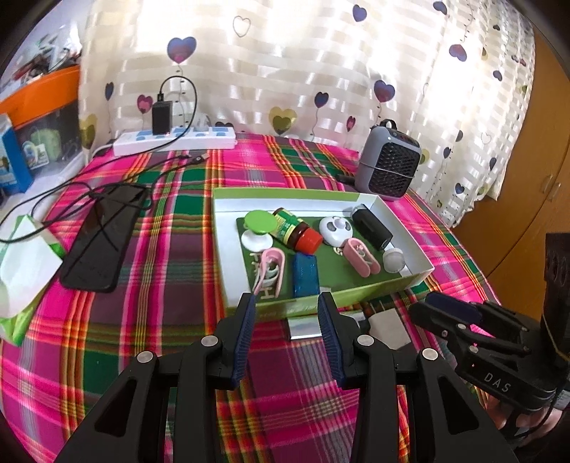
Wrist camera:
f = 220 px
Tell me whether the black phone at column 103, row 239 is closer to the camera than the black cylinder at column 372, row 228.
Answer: yes
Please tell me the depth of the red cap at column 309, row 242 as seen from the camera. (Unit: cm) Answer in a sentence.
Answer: The z-distance from the camera to the red cap at column 309, row 242 is 21.5 centimetres.
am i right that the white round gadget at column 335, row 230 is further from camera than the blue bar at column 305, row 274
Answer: yes
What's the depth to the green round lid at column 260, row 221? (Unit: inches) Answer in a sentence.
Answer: Looking through the camera, the green round lid at column 260, row 221 is about 8.4 inches away.
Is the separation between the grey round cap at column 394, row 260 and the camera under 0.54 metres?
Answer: yes
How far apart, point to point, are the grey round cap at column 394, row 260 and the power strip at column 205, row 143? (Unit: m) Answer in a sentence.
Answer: The power strip at column 205, row 143 lies at a distance from the grey round cap at column 394, row 260 of about 0.376 metres.
